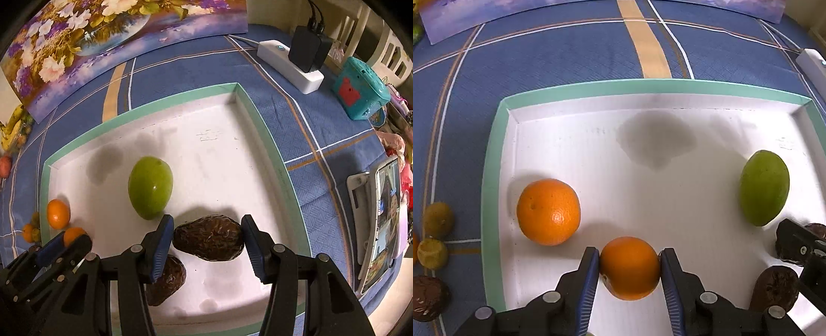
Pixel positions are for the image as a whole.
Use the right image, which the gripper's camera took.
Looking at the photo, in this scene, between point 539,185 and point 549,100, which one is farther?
point 549,100

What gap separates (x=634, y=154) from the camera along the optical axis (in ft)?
0.536

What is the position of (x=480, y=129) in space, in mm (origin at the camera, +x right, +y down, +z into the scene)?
(-117, -35, 167)

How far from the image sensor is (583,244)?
13.8 cm

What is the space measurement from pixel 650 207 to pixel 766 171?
3.24 inches

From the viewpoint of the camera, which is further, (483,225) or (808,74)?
(808,74)

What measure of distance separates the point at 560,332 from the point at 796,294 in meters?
0.143

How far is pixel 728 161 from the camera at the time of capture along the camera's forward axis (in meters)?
0.166

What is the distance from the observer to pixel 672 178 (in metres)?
0.158

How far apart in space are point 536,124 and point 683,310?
15.7cm

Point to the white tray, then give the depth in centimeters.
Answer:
(493, 169), 13.2 centimeters

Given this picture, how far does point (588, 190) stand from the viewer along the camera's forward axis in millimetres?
151

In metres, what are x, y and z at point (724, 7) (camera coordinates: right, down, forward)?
(0.161, -0.260, 0.273)

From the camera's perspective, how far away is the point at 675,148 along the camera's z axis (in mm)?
167

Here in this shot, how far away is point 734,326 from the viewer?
53mm

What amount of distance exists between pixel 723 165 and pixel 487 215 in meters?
0.167

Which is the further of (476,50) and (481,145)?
(476,50)

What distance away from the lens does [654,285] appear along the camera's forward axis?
102mm
